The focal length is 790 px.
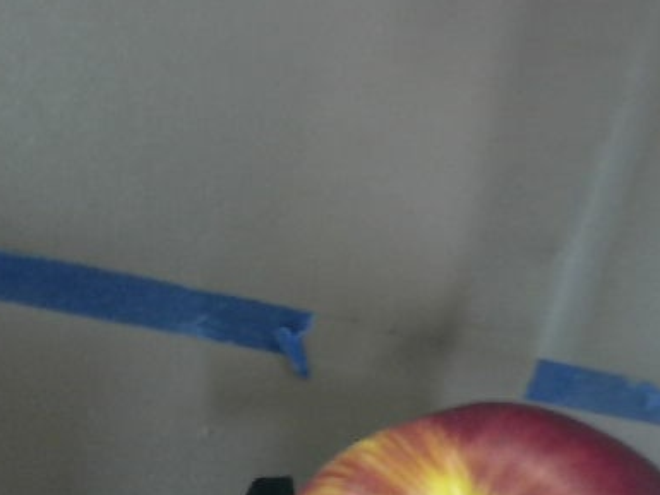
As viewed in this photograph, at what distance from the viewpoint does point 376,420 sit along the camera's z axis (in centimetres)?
17.2

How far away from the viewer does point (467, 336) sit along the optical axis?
0.169 metres

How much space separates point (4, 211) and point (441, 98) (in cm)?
8.4

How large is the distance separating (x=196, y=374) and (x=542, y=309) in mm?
74

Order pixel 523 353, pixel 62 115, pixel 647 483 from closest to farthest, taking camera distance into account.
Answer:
pixel 647 483
pixel 62 115
pixel 523 353

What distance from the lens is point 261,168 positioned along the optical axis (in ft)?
0.510

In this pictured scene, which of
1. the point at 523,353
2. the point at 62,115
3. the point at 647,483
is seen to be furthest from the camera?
the point at 523,353

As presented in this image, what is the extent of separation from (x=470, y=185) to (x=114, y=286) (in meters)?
0.073

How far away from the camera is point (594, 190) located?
16.4 cm

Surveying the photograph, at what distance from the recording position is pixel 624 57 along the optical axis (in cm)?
15.7

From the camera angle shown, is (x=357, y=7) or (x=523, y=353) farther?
(x=523, y=353)

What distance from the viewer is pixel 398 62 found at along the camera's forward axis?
0.153 m

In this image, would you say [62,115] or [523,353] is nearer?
[62,115]

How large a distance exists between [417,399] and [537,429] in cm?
4.4

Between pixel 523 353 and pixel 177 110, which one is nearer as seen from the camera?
pixel 177 110

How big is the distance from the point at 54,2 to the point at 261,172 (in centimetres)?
4.7

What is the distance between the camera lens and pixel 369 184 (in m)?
0.158

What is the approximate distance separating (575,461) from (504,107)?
70 millimetres

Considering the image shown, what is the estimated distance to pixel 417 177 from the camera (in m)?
0.159

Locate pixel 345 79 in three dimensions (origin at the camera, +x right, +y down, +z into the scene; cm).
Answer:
(0.3, -3.2, 15.3)

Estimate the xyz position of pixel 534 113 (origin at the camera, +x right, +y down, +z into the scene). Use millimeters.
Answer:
(42, -27, 158)

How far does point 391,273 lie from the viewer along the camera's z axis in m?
0.164

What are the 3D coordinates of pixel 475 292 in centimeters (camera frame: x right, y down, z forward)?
(3.1, 0.9, 16.7)
